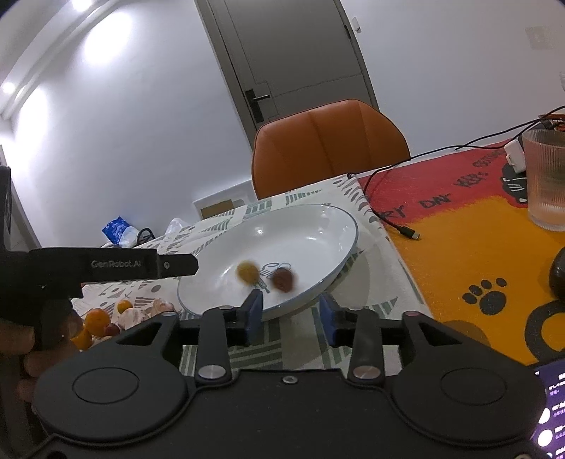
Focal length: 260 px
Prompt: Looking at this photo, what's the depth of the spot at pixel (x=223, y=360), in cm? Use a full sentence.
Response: The z-distance from the camera to the spot at pixel (x=223, y=360) is 6.1cm.

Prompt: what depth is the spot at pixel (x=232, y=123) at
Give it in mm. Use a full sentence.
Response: In camera coordinates, the spot at pixel (x=232, y=123) has a depth of 1602mm.

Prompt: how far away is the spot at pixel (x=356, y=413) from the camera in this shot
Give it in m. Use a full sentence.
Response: From where the picture was taken, the spot at pixel (x=356, y=413) is about 0.043m away.

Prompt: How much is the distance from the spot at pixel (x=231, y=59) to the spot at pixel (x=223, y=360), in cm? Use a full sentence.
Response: Measured in 3D, the distance from the spot at pixel (x=231, y=59) to the spot at pixel (x=223, y=360) is 182.1cm.

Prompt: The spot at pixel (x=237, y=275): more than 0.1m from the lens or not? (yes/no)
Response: Yes.

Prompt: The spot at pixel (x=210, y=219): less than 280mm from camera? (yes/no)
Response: No.

